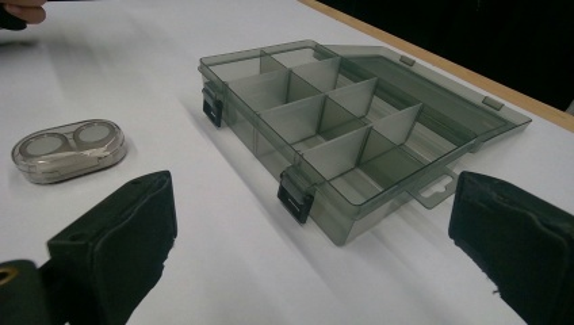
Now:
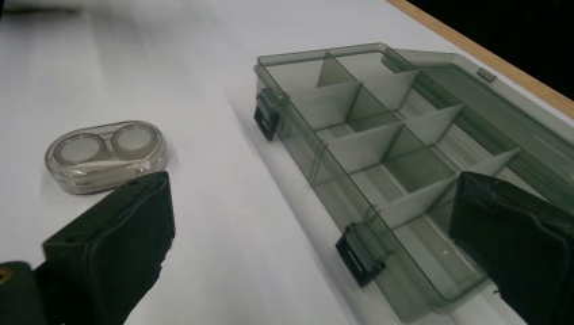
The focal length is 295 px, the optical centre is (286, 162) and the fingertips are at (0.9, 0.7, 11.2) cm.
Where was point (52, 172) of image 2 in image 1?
[18, 165]
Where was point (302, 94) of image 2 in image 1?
[240, 82]
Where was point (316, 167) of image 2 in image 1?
[255, 137]
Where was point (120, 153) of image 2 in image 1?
[81, 145]
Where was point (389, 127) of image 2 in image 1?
[314, 99]
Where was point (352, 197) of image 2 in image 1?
[285, 152]
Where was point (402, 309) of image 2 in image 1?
[335, 235]
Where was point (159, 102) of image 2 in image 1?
[116, 107]
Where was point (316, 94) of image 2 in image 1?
[252, 81]
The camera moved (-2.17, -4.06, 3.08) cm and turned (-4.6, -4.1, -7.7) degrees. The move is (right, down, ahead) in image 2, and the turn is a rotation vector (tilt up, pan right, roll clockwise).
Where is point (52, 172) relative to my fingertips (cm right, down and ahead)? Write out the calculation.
Match in image 1: (18, 165)
Lens distortion: small
Without the rotation = (18, 165) rotated by (4.6, 4.1, 7.7) degrees = (56, 109)
Disparity in y = 109 − 172 = -63 px
Pixels from centre = 109 − 162 = -53 px
Depth = (focal length × move down − pixels from centre × move ahead) ÷ disparity = (295 × (-4.06) − (-53) × 3.08) ÷ (-63) = (-1197.7 − (-163.24)) ÷ (-63) = -1034.46 ÷ (-63) = 16.4 cm
Right of the camera = (x − centre x) × depth ÷ focal length = (52 − 286) × 16.4 ÷ 295 = -13.0 cm
Down from the camera = (y − centre y) × depth ÷ focal length = (172 − 162) × 16.4 ÷ 295 = 0.6 cm
From the fingertips = (right, down, depth) − fingertips = (-13.0, 0.6, 16.4) − (0.9, 0.7, 11.2) = (-13.9, -0.1, 5.2) cm
Would the fingertips close on that exact spot? no
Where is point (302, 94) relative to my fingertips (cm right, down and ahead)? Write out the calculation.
Match in image 1: (240, 82)
Lens distortion: small
Without the rotation = (240, 82) rotated by (4.6, 4.1, 7.7) degrees = (273, 53)
Disparity in y = 53 − 94 = -41 px
Pixels from centre = 53 − 162 = -109 px
Depth = (focal length × move down − pixels from centre × move ahead) ÷ disparity = (295 × (-4.06) − (-109) × 3.08) ÷ (-41) = (-1197.7 − (-335.72)) ÷ (-41) = -861.98 ÷ (-41) = 21.0 cm
Right of the camera = (x − centre x) × depth ÷ focal length = (302 − 286) × 21.0 ÷ 295 = 1.1 cm
Down from the camera = (y − centre y) × depth ÷ focal length = (94 − 162) × 21.0 ÷ 295 = -4.8 cm
From the fingertips = (right, down, depth) − fingertips = (1.1, -4.8, 21.0) − (0.9, 0.7, 11.2) = (0.2, -5.5, 9.8) cm
Would the fingertips close on that exact spot? no
